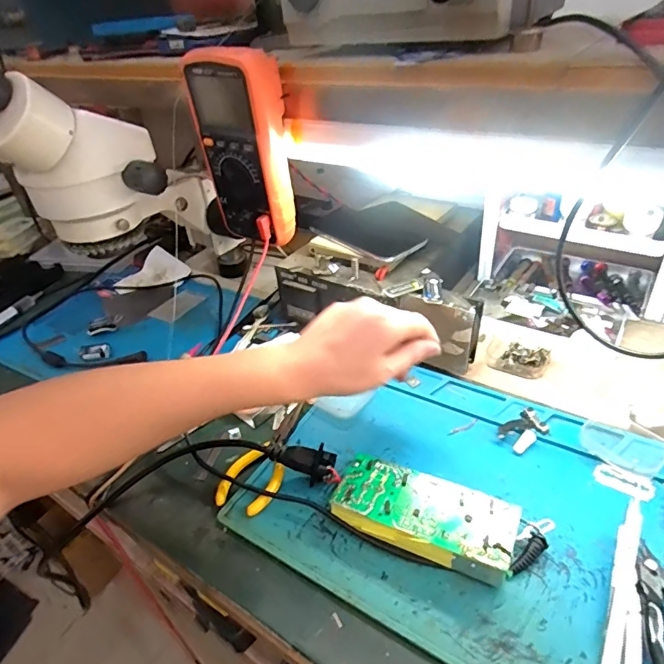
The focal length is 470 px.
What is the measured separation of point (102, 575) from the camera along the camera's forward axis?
1.131 m

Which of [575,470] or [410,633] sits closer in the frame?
[410,633]

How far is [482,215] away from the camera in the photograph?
1.985 ft

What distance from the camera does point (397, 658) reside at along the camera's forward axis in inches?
11.82

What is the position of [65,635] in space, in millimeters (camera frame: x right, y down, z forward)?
(-590, 672, 1037)

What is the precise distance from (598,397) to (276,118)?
0.409 m

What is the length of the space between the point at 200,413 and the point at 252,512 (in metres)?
0.099

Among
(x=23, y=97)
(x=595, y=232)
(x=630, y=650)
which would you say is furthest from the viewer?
(x=595, y=232)

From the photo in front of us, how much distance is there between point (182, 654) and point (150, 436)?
2.982 ft

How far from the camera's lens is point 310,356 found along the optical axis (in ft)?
1.203

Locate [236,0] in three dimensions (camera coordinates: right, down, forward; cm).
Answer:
(-13.9, -48.4, 68.3)

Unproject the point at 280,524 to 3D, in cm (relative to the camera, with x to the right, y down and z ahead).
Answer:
(-4.1, 15.6, 37.9)

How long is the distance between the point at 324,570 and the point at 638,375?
37.3 cm

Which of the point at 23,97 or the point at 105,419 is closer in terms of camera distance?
the point at 105,419

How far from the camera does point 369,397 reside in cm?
48.3

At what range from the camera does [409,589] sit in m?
0.331

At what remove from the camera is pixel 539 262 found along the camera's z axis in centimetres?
66.1

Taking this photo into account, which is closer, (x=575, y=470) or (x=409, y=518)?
(x=409, y=518)

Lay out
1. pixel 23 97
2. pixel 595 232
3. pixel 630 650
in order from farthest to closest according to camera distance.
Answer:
1. pixel 595 232
2. pixel 23 97
3. pixel 630 650

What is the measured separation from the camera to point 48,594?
1119 mm

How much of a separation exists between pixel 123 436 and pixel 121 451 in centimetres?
1.4

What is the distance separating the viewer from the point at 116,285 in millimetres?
696

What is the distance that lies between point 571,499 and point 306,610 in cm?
22.5
